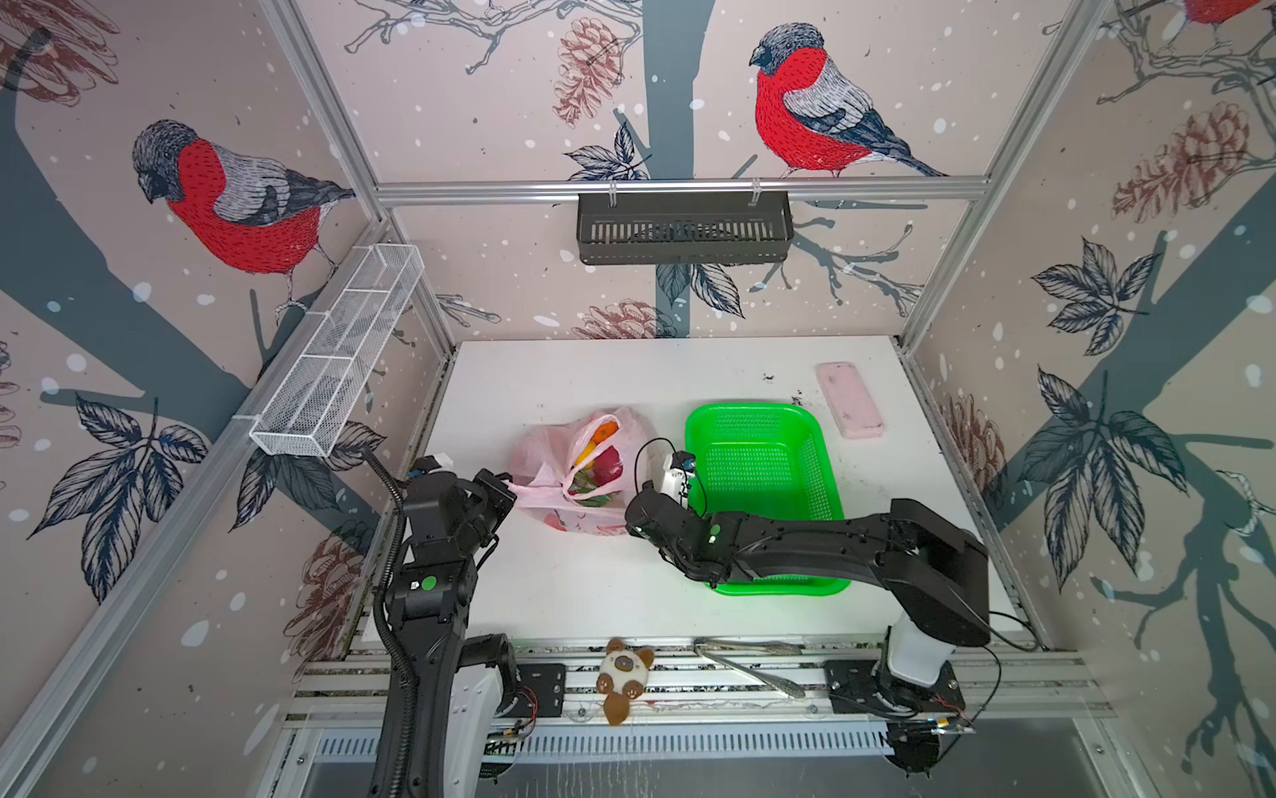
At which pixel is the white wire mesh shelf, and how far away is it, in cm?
(326, 366), 77.9 cm
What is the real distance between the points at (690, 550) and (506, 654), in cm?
29.8
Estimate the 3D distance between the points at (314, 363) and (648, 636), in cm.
69.9
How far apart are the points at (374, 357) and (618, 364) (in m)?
0.601
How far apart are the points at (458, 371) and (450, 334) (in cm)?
11.9
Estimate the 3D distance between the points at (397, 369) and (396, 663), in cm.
74.8
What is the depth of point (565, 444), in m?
0.942
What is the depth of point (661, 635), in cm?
81.3
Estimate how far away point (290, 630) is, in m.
0.744
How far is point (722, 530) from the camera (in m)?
0.619
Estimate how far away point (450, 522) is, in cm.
57.8
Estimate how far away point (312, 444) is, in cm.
64.6
